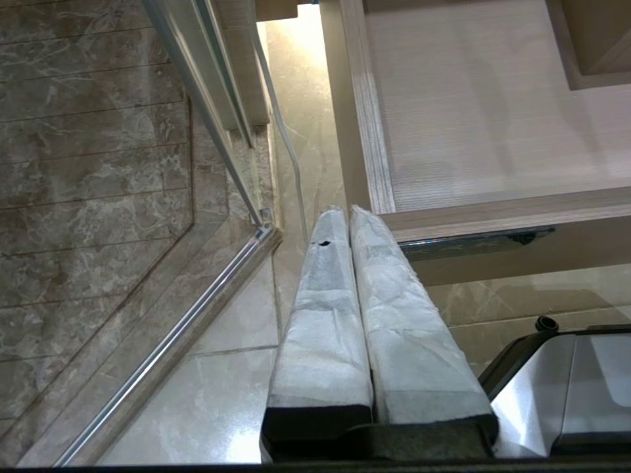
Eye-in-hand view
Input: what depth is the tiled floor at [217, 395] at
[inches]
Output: It's 24.0 inches away.
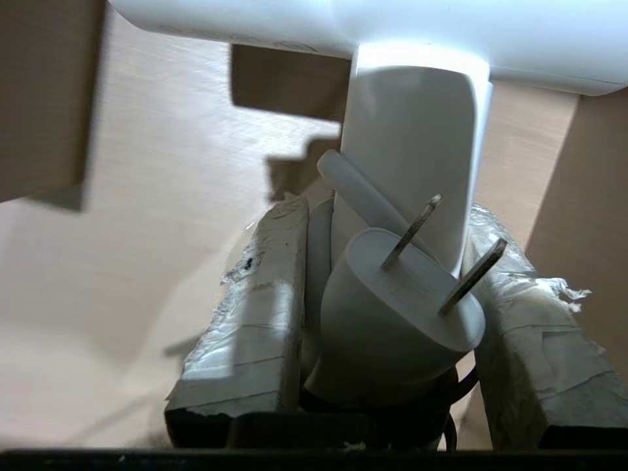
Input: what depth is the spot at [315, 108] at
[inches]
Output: It's 8.5 inches away.
